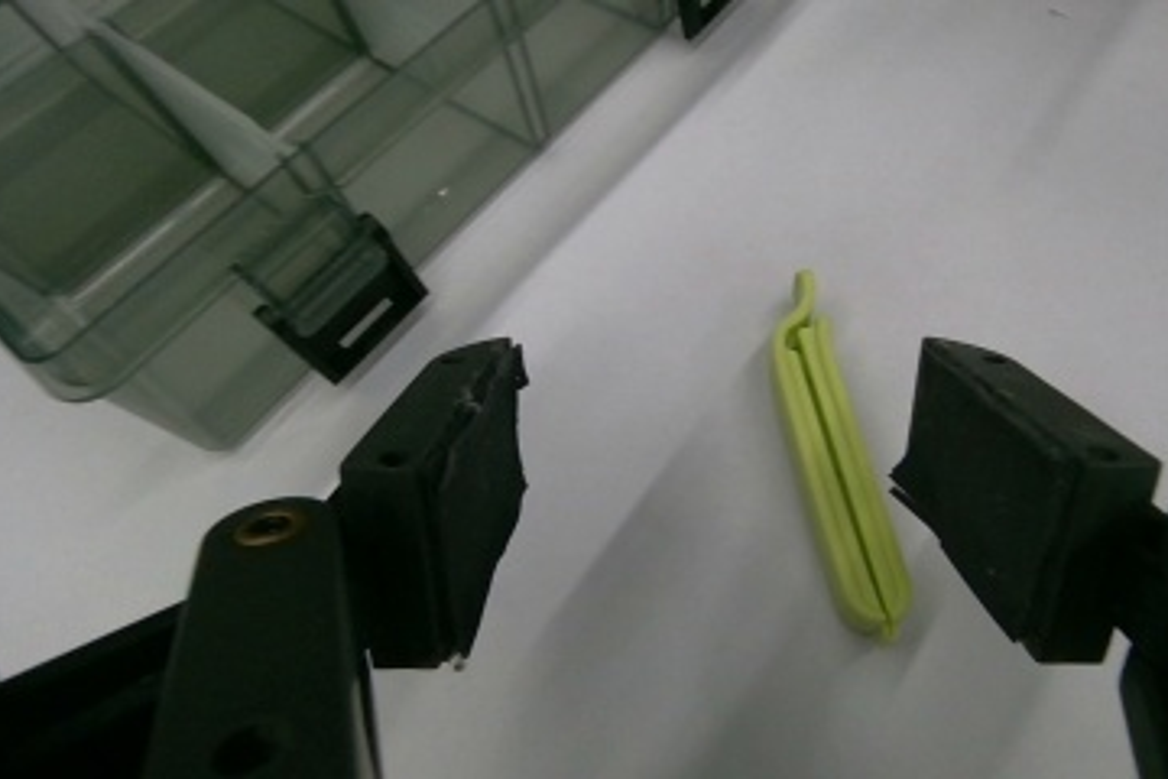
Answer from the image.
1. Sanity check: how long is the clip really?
Maybe 0.06 m.
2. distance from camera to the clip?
Roughly 0.12 m.
